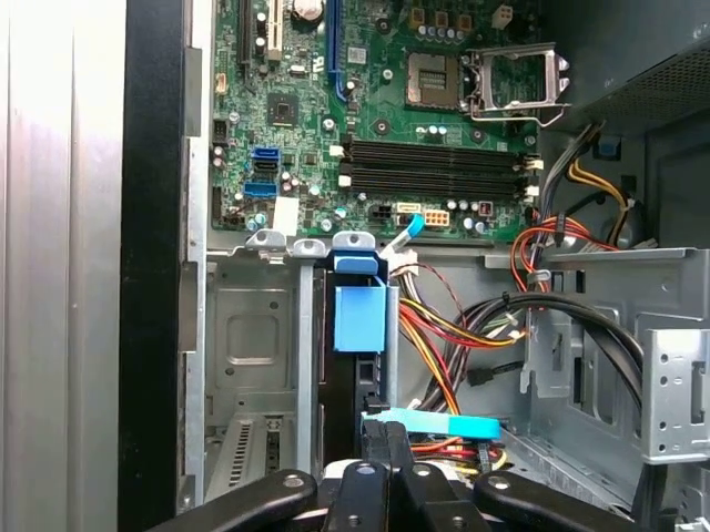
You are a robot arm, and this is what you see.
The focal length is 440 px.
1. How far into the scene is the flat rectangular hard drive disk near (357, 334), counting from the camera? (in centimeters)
17.8 cm.
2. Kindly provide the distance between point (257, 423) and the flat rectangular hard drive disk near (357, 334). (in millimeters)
168 mm.
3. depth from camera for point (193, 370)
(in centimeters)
15.8 cm.
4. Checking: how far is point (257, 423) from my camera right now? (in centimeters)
30.7 cm.
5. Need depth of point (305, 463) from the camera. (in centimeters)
17.8 cm.
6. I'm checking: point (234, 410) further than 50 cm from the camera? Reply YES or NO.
NO.
